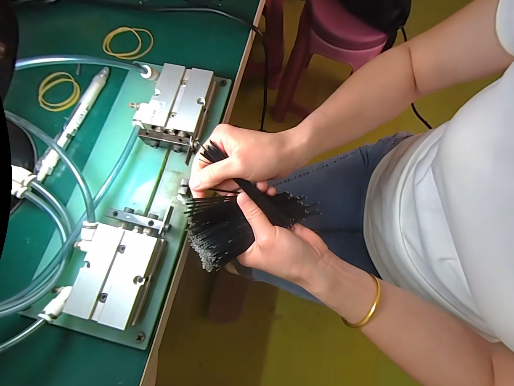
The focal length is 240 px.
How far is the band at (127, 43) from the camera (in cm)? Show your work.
Edge pixels: (102, 41), (153, 46)
True size across the view ≈ 6.3 cm
Size in pixels = √((153 - 102)² + (46 - 41)²) = 51 px
Depth = focal length × true size / size in pixels = 240 × 6.3 / 51 = 29.6 cm
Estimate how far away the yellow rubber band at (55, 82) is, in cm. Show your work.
Edge pixels: (37, 91), (80, 91)
True size across the view ≈ 5.0 cm
Size in pixels = 80 - 37 = 43 px
Depth = focal length × true size / size in pixels = 240 × 5.0 / 43 = 27.9 cm
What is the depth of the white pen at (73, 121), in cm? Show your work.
Edge pixels: (109, 69), (36, 179)
True size across the view ≈ 14.5 cm
Size in pixels = √((109 - 36)² + (179 - 69)²) = 132 px
Depth = focal length × true size / size in pixels = 240 × 14.5 / 132 = 26.4 cm
